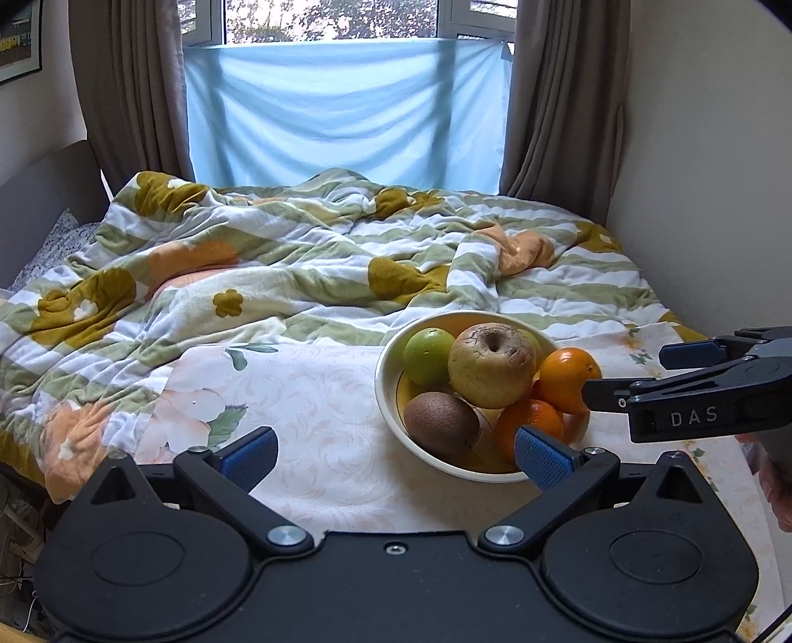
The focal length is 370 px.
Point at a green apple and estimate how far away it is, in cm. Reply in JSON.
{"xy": [426, 356], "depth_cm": 31.7}
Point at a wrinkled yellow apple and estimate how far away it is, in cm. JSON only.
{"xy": [489, 363], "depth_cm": 26.3}
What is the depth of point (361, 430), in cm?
31.3
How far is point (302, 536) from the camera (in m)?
0.06
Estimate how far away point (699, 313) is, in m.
0.77
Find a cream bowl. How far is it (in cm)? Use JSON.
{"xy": [390, 356], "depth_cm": 33.7}
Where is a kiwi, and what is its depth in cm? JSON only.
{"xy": [440, 422], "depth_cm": 27.1}
